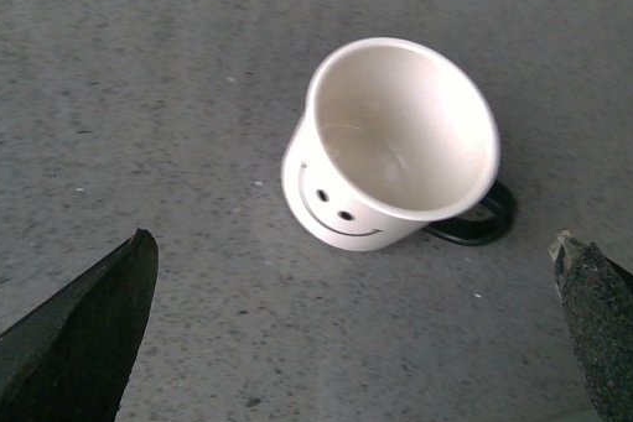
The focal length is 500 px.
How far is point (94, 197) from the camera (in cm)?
26.4
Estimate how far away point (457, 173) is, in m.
0.25
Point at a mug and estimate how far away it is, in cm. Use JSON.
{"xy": [393, 151], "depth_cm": 31.8}
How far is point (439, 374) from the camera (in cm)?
27.0
